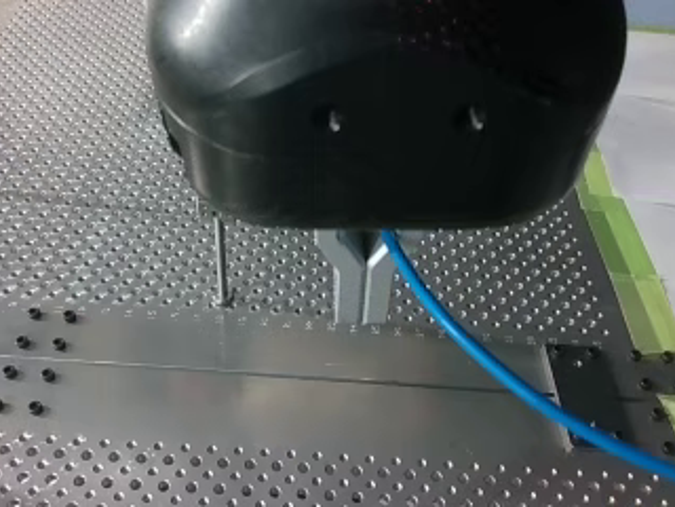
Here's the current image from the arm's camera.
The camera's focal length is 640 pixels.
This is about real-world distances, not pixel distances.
point-to-point distance the point at column 425, row 336–the point at column 171, row 410: 226 millimetres
the point at column 437, row 243 z distance from camera: 656 millimetres
the point at column 425, row 336 vs the point at column 36, row 32 farther: the point at column 36, row 32
